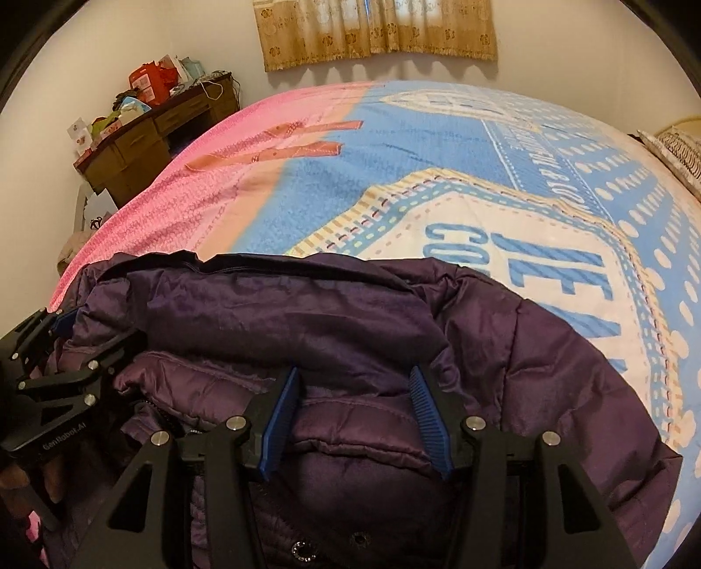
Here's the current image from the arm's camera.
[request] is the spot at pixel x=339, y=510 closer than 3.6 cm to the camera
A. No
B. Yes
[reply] A
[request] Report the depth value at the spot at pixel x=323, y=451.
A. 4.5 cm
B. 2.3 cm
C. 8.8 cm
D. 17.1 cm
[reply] C
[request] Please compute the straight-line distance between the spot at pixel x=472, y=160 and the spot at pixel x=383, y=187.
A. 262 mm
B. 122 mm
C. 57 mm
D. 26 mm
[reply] B
